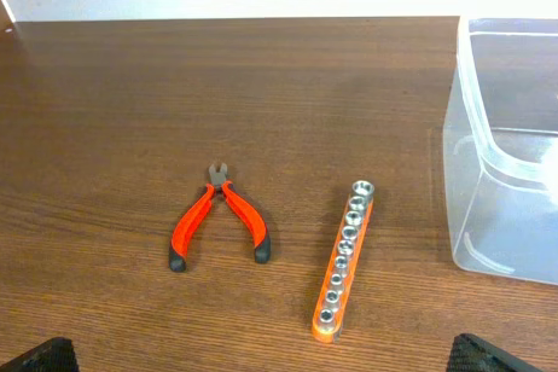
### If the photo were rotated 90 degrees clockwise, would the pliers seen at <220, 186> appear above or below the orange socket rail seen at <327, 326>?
Above.

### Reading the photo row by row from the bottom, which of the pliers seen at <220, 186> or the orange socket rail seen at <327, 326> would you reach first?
The orange socket rail.

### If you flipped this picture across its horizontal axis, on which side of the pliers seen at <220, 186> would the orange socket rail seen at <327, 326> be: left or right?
Right.

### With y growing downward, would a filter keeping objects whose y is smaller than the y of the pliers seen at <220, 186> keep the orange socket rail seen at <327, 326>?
No.

